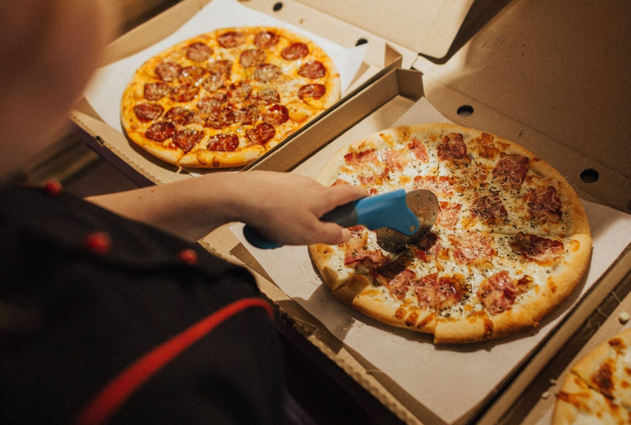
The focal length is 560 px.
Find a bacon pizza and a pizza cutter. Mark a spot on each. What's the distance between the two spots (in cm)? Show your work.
Bacon pizza: at (468, 241), depth: about 62.9 cm
Pizza cutter: at (379, 217), depth: about 53.3 cm
Offset in the image plane: about 11.5 cm
Depth offset = 62.9 - 53.3 = 9.6 cm
Straight-line distance = sqrt(offset in the image plane^2 + depth offset^2) = sqrt(11.5^2 + 9.6^2) = 15.0 cm
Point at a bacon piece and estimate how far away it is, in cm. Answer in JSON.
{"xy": [537, 248], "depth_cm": 60.7}
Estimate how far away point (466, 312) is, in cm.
57.8
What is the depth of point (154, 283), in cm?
36.9
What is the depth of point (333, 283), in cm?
60.6
